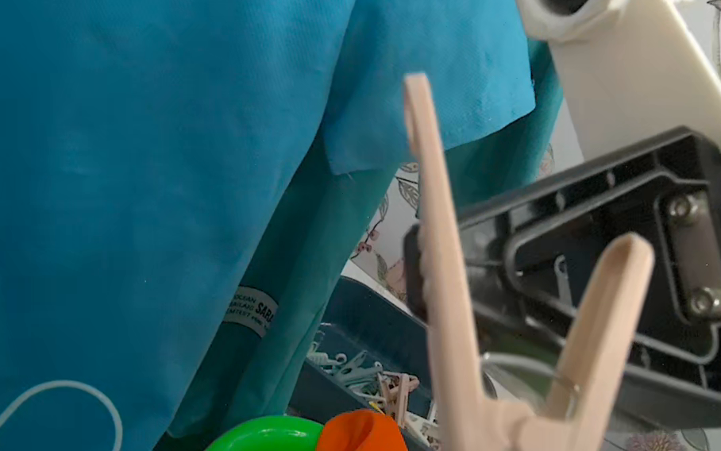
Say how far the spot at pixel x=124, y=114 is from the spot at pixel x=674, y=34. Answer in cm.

26.3 centimeters

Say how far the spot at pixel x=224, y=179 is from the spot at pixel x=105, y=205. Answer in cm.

6.6 centimeters

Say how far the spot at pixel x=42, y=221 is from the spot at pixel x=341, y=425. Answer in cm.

22.5 centimeters

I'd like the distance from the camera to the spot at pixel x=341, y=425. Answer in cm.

41.5 centimeters

